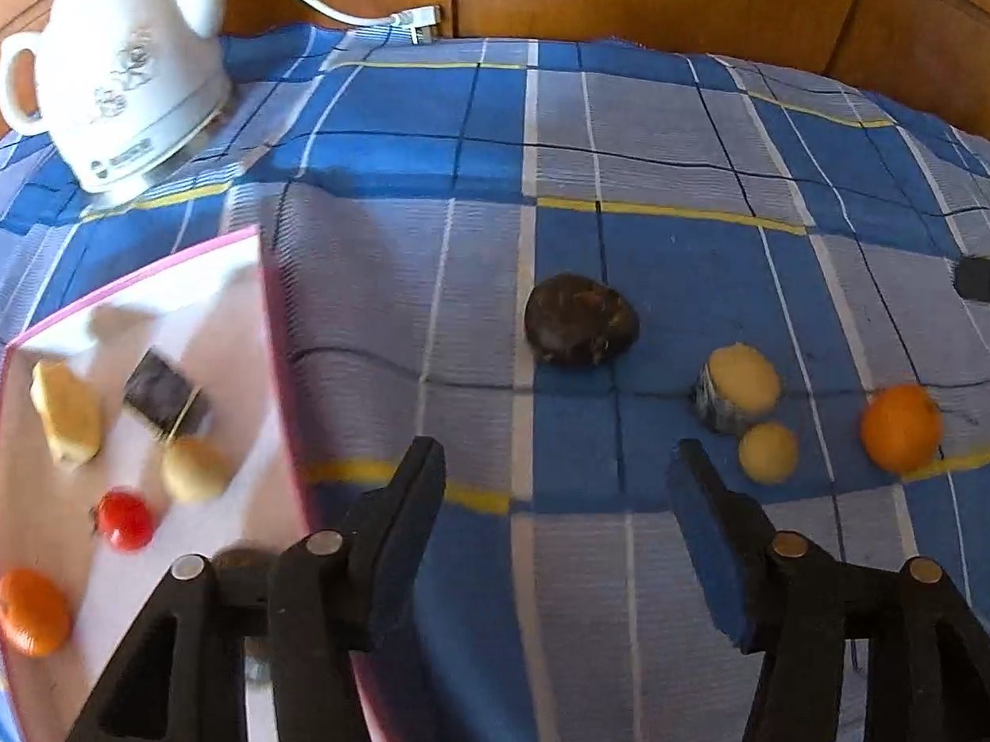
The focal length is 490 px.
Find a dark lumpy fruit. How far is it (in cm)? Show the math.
Location: (578, 322)
Edges: (524, 320), (638, 320)
Span in pixels = 638 - 524 = 114 px
Real span ≈ 4.5 cm
Depth = focal length × real span / span in pixels = 490 × 4.5 / 114 = 19.3 cm
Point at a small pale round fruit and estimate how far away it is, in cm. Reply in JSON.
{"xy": [767, 447], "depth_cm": 17.0}
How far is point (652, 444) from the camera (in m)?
0.185
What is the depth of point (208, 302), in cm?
19.3
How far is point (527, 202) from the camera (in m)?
0.253
